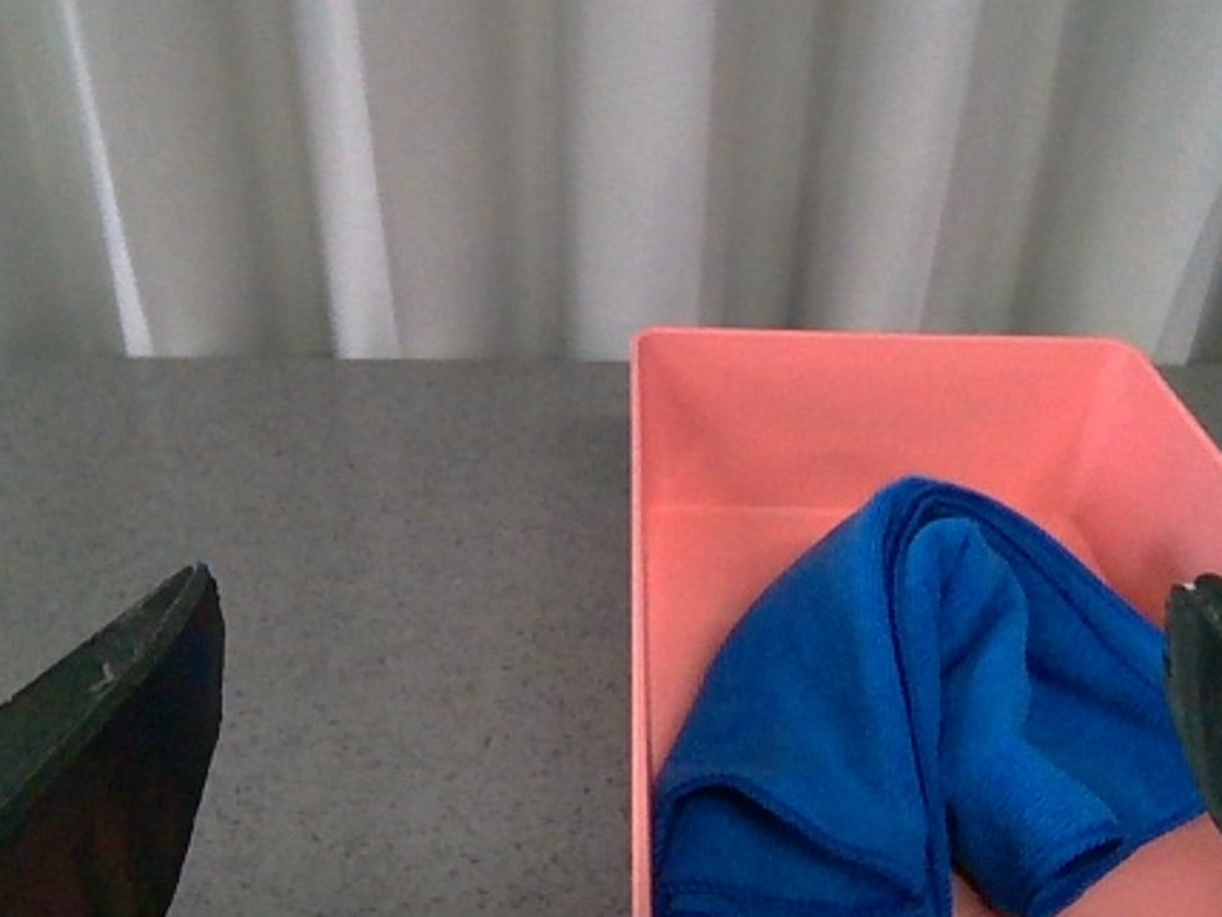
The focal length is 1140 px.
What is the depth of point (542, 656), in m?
0.509
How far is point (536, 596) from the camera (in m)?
0.545
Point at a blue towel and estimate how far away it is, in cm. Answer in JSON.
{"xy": [938, 699], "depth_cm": 40.6}
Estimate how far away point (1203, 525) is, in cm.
47.1
